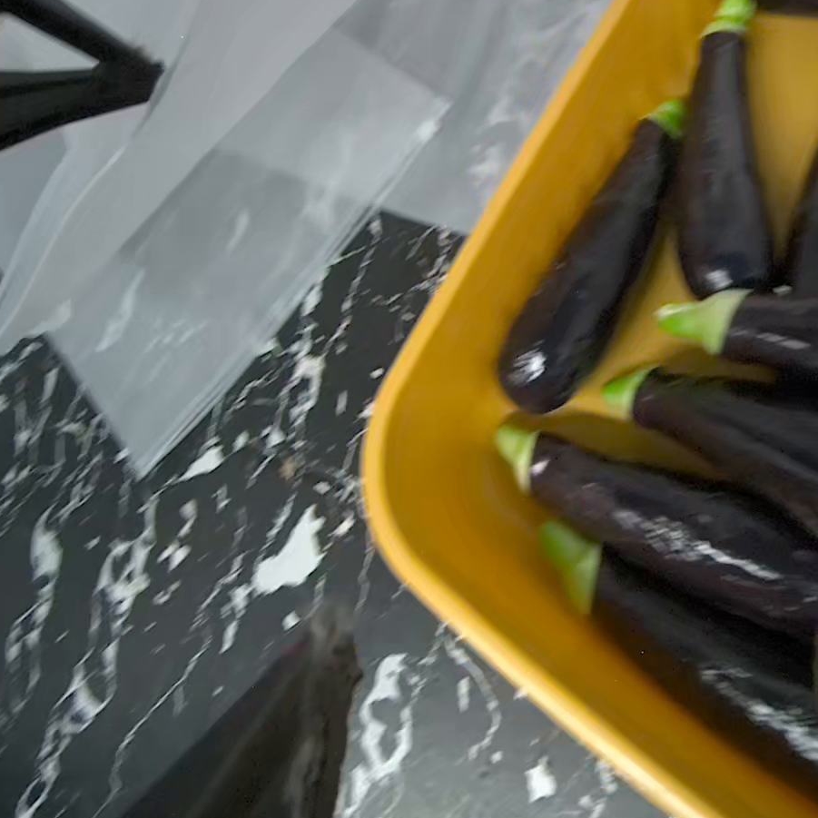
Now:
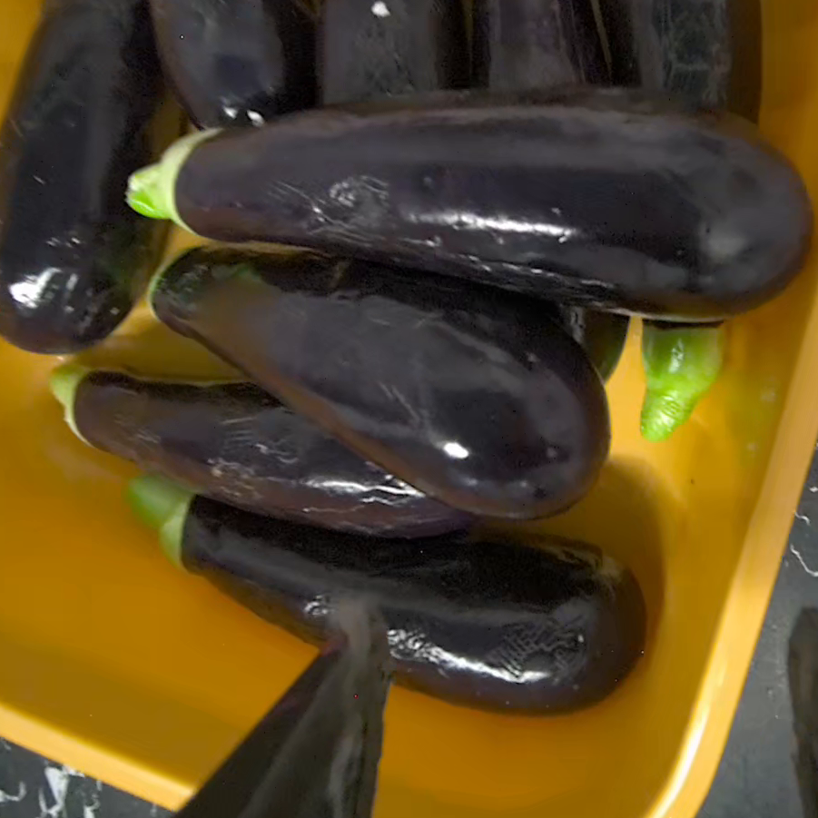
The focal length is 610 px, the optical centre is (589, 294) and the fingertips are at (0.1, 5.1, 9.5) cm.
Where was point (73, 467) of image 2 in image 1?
[494, 500]
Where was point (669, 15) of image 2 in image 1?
out of view
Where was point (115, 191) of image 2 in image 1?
[604, 319]
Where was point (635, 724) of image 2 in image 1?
out of view
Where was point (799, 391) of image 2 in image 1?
out of view
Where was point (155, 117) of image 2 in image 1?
[634, 284]
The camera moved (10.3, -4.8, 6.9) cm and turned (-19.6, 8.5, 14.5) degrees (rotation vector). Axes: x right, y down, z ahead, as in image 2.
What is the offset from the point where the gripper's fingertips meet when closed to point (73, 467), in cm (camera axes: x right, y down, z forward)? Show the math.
Match in image 1: (494, 500)
Lens distortion: small
Without the rotation = (494, 500) rotated by (19.6, -8.5, -14.5) degrees = (435, 316)
Disparity in x = 435 - 73 = 362 px
Pixels from centre = 435 - 589 = -154 px
Depth = (focal length * move right - pixels from centre * move ahead) / disparity = (610 * 10.3 - (-154) * 6.9) / 362 = (6283 - (-1062.6)) / 362 = 7345.6 / 362 = 20.3 cm
Right of the camera: about -17.2 cm
Down from the camera: about 5.4 cm
Offset = (right, down, depth) - fingertips = (-17.2, 5.4, 20.3) - (0.1, 5.1, 9.5) = (-17.3, 0.3, 10.8) cm
Would the fingertips close on that exact spot? no
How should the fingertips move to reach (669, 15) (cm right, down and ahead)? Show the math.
Match in image 1: out of view, so can't triangulate
Depth: about 15.1 cm
Right of the camera: about 2.0 cm
Down from the camera: about -6.4 cm
Offset = (right, down, depth) - fingertips = (2.0, -6.4, 15.1) - (0.1, 5.1, 9.5) = (1.9, -11.5, 5.6) cm
Would the fingertips close on that exact spot? no
